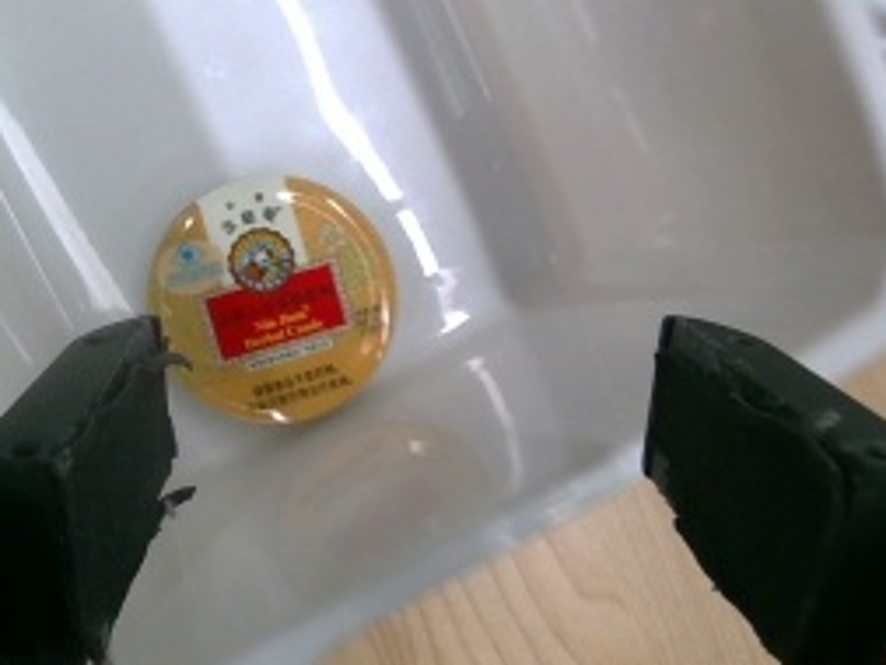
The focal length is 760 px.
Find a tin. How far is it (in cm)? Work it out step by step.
Pixel: (274, 295)
Opposite edges: (273, 176), (273, 421)
Span in the image = 421 - 176 = 245 px
True span ≈ 7.0 cm
Depth = focal length · true span / span in the image = 760 · 7.0 / 245 = 21.7 cm
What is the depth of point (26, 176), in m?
0.228
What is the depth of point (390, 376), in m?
0.243
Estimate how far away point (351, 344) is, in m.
0.218
